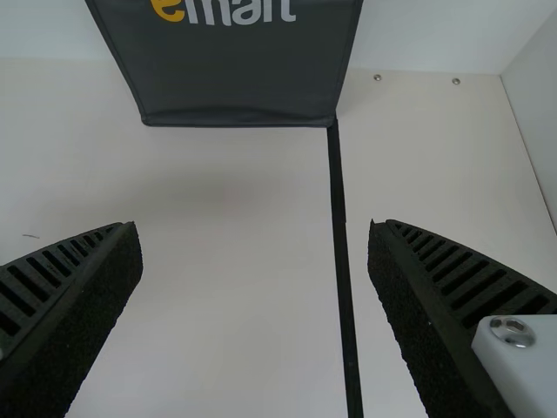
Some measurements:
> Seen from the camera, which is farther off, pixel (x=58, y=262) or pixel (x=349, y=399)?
pixel (x=349, y=399)
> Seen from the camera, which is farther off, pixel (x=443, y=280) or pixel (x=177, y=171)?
pixel (x=177, y=171)
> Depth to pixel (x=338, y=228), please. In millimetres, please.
468
